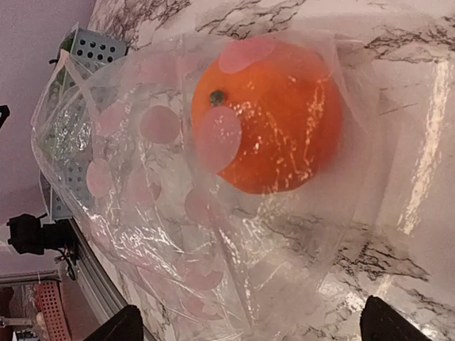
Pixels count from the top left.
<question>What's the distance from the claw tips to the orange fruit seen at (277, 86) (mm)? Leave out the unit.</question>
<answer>89</answer>
